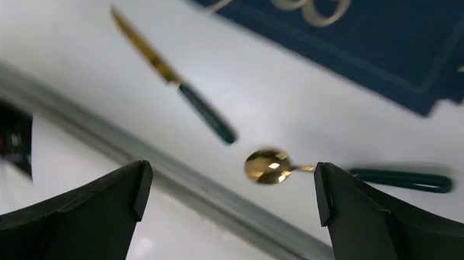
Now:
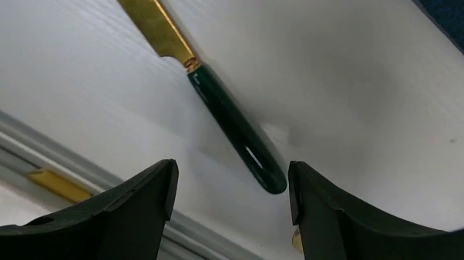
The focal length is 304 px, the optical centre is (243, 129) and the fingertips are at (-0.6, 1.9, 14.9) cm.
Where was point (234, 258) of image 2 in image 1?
[237, 209]
